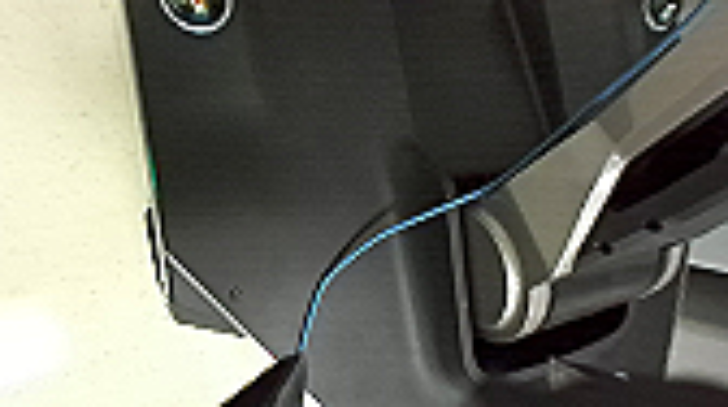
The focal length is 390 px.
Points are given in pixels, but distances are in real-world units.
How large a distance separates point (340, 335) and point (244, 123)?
0.193m

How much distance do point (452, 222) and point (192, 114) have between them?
22.6 cm

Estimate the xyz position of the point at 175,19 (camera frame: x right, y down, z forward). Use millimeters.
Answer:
(-148, -145, 308)

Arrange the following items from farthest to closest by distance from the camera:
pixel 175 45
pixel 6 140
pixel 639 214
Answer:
pixel 6 140 → pixel 175 45 → pixel 639 214

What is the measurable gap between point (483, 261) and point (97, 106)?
0.555 m

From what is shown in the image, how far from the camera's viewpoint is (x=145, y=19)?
30.5 cm

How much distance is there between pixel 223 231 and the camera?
310 mm

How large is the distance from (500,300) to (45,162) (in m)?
0.598

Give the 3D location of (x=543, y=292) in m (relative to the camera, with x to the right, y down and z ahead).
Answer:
(0.132, 0.065, 0.288)

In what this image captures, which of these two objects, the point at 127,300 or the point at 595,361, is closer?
the point at 595,361

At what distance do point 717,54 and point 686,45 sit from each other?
1.6cm

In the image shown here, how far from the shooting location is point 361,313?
0.330 metres

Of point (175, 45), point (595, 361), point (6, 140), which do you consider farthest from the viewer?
point (6, 140)

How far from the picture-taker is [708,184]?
20.9 cm

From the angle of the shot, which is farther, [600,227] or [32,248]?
[32,248]

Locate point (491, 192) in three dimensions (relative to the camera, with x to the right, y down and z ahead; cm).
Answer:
(10.1, -0.9, 30.9)

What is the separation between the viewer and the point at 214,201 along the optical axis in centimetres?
31.1

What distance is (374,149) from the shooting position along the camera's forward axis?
34.7 centimetres

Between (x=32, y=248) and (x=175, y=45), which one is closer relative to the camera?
(x=175, y=45)

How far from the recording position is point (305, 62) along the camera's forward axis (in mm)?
344

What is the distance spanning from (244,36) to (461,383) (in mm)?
351

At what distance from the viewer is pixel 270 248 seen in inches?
12.47

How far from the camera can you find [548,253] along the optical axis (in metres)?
0.275
